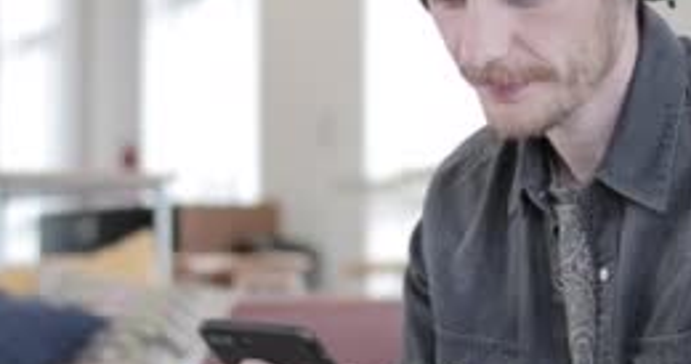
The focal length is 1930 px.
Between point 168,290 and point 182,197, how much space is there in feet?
22.0

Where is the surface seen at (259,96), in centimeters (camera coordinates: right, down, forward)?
(-43, -43, 967)

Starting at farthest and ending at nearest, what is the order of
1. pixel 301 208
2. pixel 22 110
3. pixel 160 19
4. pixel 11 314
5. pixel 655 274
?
pixel 22 110
pixel 160 19
pixel 301 208
pixel 11 314
pixel 655 274

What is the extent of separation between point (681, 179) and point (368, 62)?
703cm

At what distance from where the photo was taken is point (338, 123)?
8.87m

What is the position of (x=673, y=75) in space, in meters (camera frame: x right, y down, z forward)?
(0.28, -0.09, 1.66)

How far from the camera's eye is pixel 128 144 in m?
11.2

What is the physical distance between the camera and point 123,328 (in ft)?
12.4

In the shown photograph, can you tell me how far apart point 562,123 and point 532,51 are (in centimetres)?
13

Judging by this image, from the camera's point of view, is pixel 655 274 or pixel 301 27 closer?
pixel 655 274

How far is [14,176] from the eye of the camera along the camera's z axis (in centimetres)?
648

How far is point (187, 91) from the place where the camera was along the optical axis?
35.6ft

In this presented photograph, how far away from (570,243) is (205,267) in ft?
20.8

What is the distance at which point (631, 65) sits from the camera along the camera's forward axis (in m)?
1.67

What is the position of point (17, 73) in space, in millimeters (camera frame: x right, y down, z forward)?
(-2256, -749, 13289)

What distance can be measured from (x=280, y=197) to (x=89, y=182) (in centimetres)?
297

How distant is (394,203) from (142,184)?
2290 millimetres

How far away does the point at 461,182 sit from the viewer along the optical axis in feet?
6.05

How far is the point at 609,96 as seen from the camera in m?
1.66

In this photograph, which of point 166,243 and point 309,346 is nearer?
point 309,346

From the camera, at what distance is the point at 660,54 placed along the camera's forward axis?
1.66m

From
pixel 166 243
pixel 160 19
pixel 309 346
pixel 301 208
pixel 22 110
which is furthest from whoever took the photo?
pixel 22 110

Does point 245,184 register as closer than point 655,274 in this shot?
No
